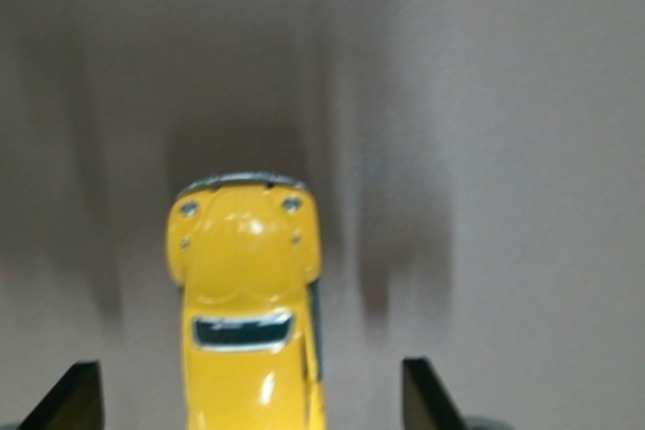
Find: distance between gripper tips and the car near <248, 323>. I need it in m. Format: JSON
{"answer_m": 0.033}
